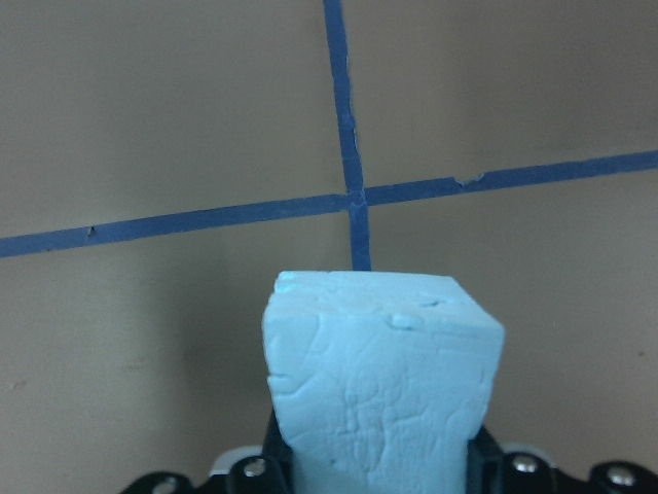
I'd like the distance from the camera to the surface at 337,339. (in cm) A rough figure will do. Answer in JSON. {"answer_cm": 12}
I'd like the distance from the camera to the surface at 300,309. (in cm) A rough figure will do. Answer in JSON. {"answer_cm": 13}
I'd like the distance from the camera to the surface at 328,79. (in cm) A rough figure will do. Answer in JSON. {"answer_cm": 25}
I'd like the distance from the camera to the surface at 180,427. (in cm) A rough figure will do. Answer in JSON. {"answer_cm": 26}
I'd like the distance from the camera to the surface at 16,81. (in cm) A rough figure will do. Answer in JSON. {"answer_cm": 24}
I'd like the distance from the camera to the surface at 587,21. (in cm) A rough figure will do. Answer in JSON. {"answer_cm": 25}
